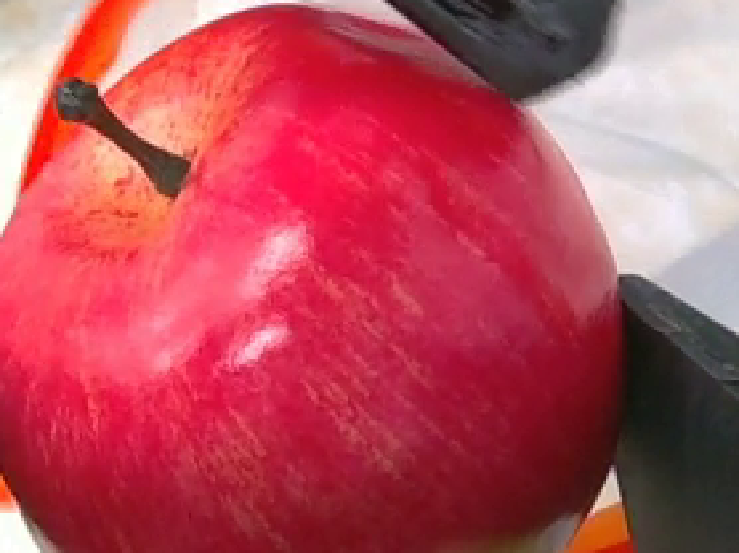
(1) Work out how far point [697, 442] is from the camera's viewpoint. In cm, please.
Solution: The z-distance from the camera to point [697, 442] is 11.5 centimeters.
(2) Work out how far point [362, 445] is from the camera's viewpoint. In cm, please.
Solution: The z-distance from the camera to point [362, 445] is 10.2 centimeters.
(3) Work out how far point [357, 152] is from the camera's viewpoint. In cm, please.
Solution: The z-distance from the camera to point [357, 152] is 10.5 centimeters.
(4) Work out how far point [639, 333] is from the camera's viewpoint. In cm, please.
Solution: The z-distance from the camera to point [639, 333] is 13.3 centimeters.
